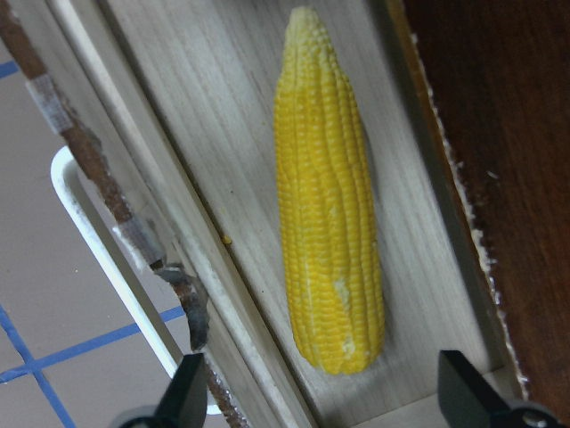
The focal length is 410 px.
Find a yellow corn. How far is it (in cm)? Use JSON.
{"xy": [331, 262], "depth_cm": 20.3}
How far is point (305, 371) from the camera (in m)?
0.268
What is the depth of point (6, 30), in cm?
14.5
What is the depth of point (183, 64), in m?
0.218
